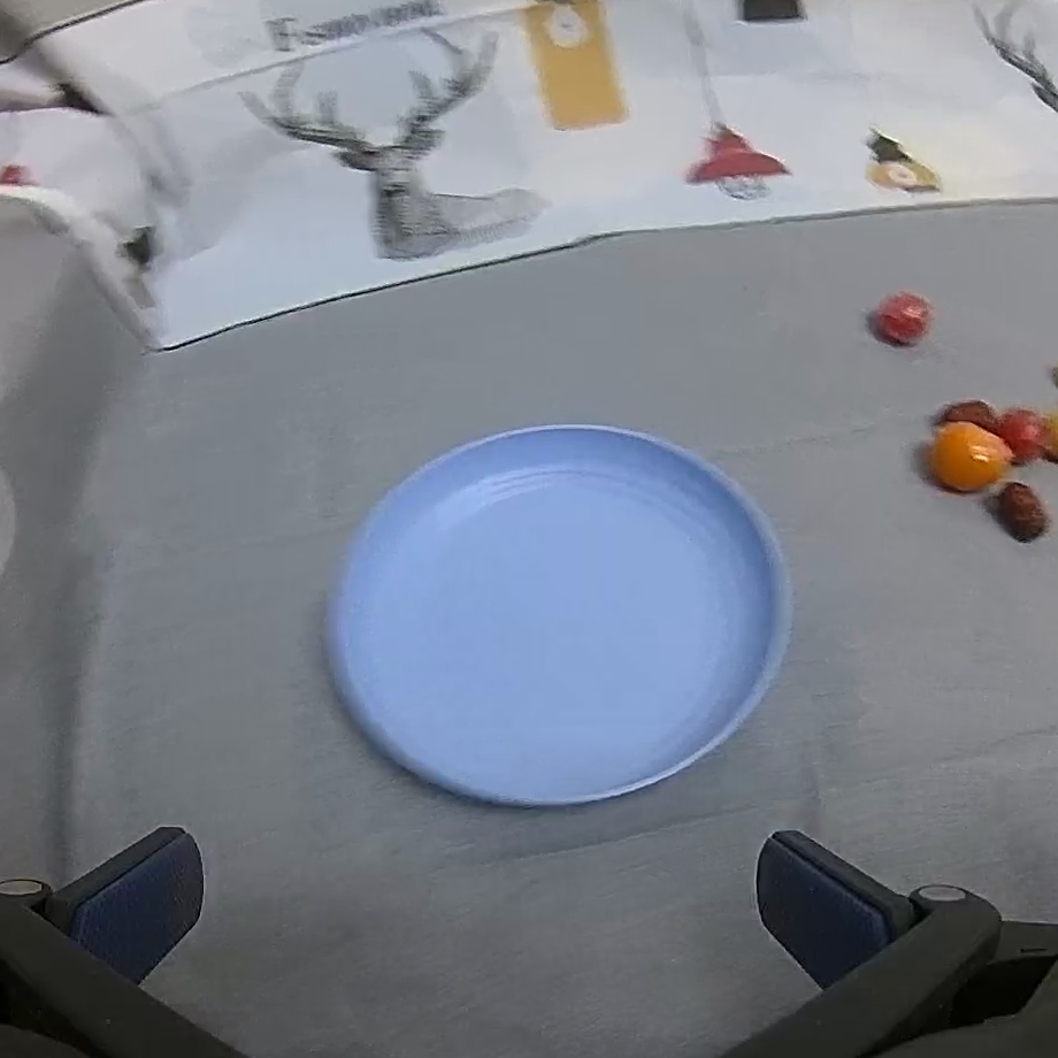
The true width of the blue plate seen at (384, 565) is 201 mm.
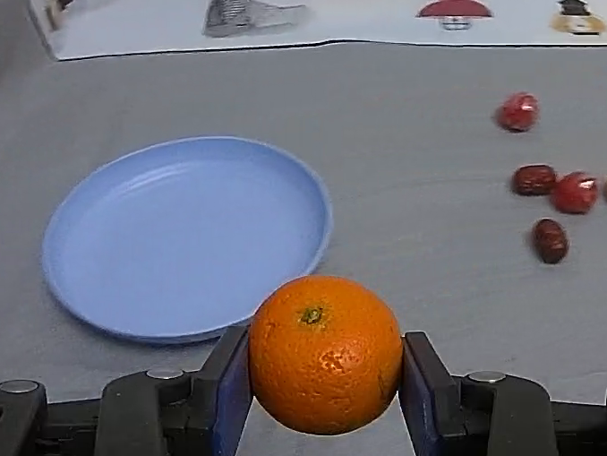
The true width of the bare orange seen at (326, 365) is 31 mm.
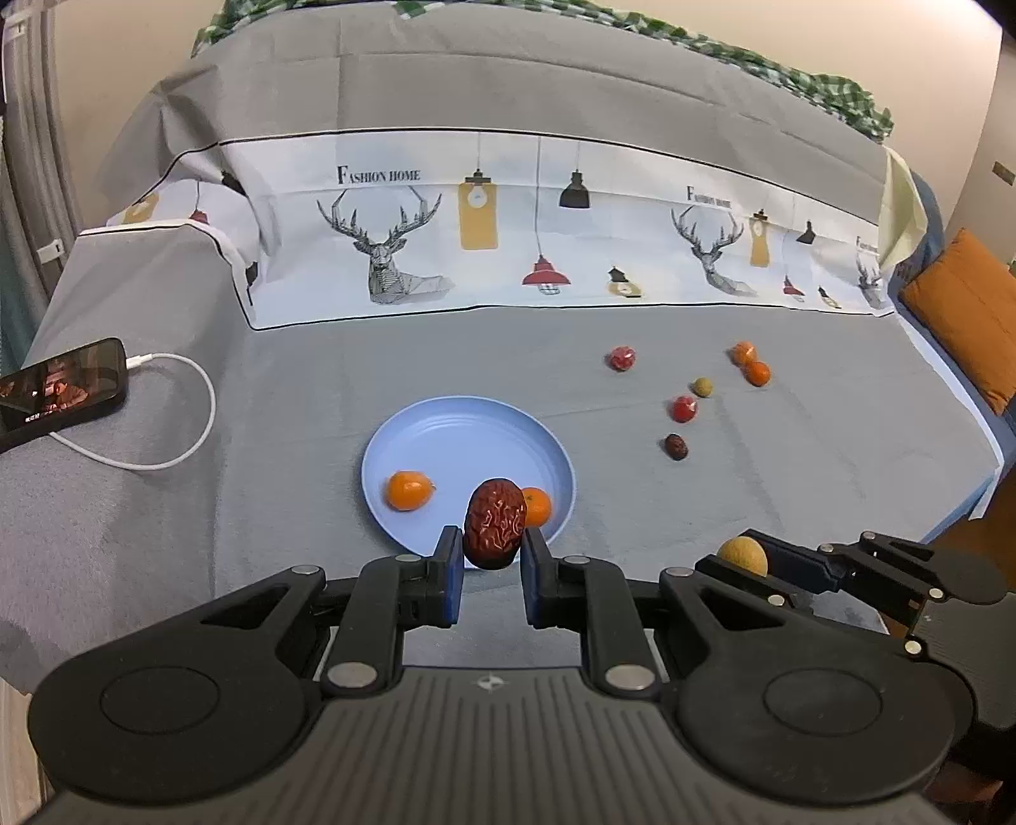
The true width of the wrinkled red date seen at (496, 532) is 19 mm.
